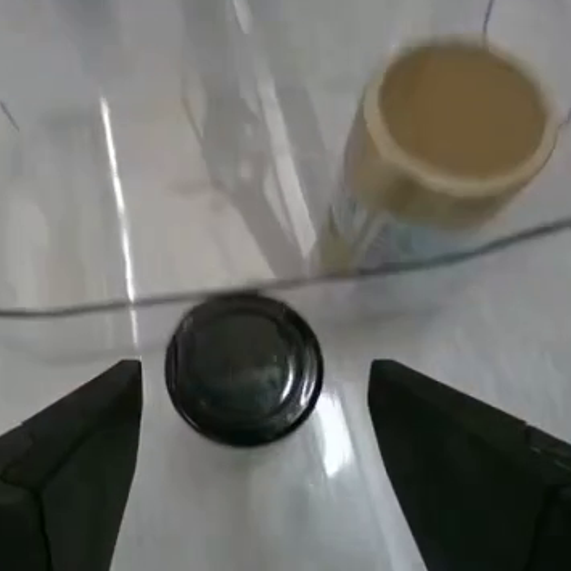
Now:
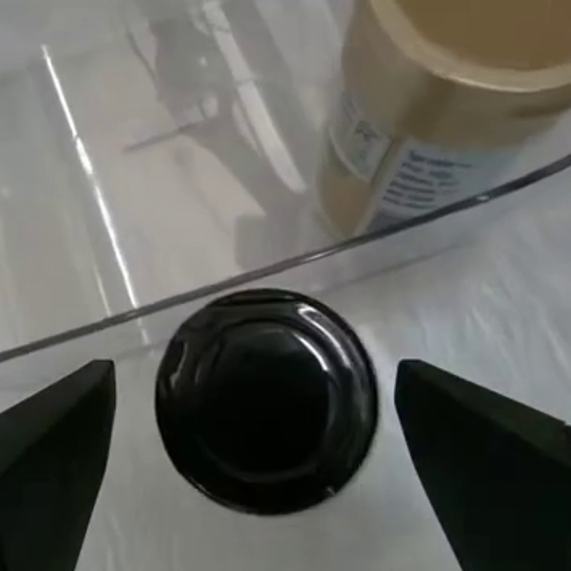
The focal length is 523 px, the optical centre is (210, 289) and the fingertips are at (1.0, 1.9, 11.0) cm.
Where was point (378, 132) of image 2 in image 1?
[361, 207]
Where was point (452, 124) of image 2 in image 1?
[417, 208]
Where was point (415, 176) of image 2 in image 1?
[387, 243]
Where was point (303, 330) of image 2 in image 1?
[275, 327]
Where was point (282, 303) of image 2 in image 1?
[265, 304]
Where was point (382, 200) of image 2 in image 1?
[361, 259]
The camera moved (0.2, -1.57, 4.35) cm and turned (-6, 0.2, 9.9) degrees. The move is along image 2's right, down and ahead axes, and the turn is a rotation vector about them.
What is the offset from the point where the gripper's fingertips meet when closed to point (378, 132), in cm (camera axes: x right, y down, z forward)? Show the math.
In image 1: (361, 207)
Lens distortion: small
Corrected for the turn = (361, 207) rotated by (6, -0.2, -9.9) degrees = (341, 125)
Disparity in x = 341 - 378 = -37 px
Pixels from centre = 341 - 210 = 131 px
Depth = (focal length × move right - pixels from centre × move ahead) / disparity = (523 × 0.2 - 131 × 4.35) / (-37) = (104.6 - 569.85) / (-37) = -465.25 / (-37) = 12.6 cm
Right of the camera = (x - centre x) × depth / focal length = (378 - 210) × 12.6 / 523 = 4.0 cm
Down from the camera = (y - centre y) × depth / focal length = (132 - 289) × 12.6 / 523 = -3.8 cm
From the fingertips = (right, down, depth) - fingertips = (4.0, -3.8, 12.6) - (1.0, 1.9, 11.0) = (3.0, -5.7, 1.6) cm
Is that point where the fingertips would close? no
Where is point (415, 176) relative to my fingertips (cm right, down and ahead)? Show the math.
In image 1: (387, 243)
Lens distortion: small
Corrected for the turn = (387, 243) rotated by (6, -0.2, -9.9) degrees = (373, 157)
Disparity in x = 373 - 415 = -42 px
Pixels from centre = 373 - 210 = 163 px
Depth = (focal length × move right - pixels from centre × move ahead) / disparity = (523 × 0.2 - 163 × 4.35) / (-42) = (104.6 - 709.05) / (-42) = -604.45 / (-42) = 14.4 cm
Right of the camera = (x - centre x) × depth / focal length = (415 - 210) × 14.4 / 523 = 5.6 cm
Down from the camera = (y - centre y) × depth / focal length = (176 - 289) × 14.4 / 523 = -3.1 cm
From the fingertips = (right, down, depth) - fingertips = (5.6, -3.1, 14.4) - (1.0, 1.9, 11.0) = (4.6, -5.0, 3.4) cm
Is that point where the fingertips would close? no
